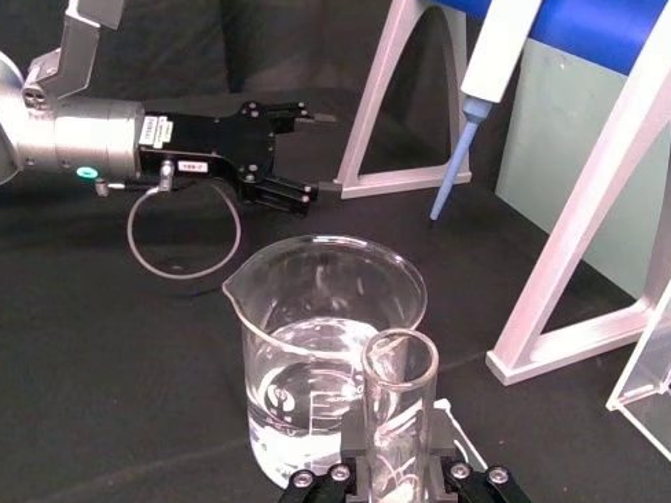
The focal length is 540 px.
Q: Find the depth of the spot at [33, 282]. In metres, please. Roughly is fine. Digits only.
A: 0.44
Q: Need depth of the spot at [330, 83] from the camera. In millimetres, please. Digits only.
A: 890
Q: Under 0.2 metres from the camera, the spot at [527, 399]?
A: no
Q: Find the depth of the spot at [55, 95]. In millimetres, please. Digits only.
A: 354
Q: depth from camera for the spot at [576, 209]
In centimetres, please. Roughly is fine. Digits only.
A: 31
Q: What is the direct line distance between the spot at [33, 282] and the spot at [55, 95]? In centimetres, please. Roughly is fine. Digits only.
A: 16
